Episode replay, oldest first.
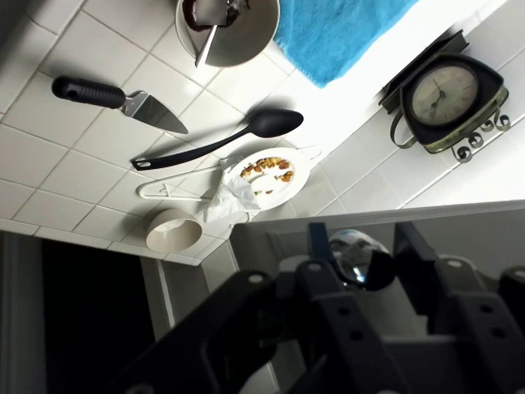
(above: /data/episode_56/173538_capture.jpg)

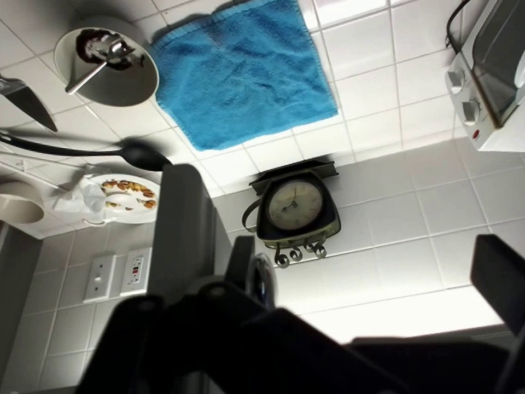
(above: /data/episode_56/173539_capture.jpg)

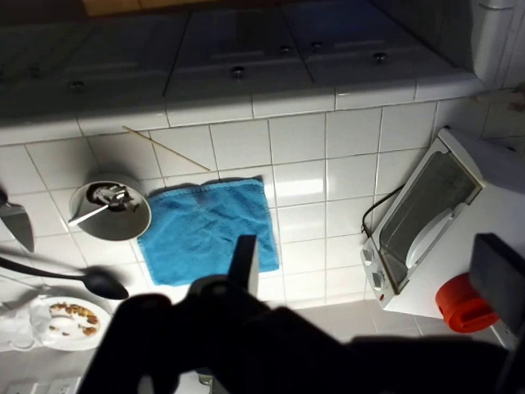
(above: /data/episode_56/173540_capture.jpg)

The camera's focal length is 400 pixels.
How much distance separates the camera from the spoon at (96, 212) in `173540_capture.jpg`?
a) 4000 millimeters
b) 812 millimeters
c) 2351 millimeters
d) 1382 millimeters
b

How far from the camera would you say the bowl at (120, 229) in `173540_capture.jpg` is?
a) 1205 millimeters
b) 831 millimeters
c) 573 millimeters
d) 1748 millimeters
b

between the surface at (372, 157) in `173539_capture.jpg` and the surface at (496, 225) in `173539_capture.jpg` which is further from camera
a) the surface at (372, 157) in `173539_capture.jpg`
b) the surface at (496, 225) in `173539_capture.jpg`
a

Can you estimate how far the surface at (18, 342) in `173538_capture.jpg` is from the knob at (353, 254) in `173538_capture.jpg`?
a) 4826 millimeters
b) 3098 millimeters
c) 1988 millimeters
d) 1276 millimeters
c

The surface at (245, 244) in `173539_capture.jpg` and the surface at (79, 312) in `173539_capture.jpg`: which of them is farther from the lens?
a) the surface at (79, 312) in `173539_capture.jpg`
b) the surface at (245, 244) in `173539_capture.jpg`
a

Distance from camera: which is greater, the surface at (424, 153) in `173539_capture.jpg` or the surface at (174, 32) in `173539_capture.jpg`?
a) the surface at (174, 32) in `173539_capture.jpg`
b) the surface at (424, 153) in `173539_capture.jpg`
b

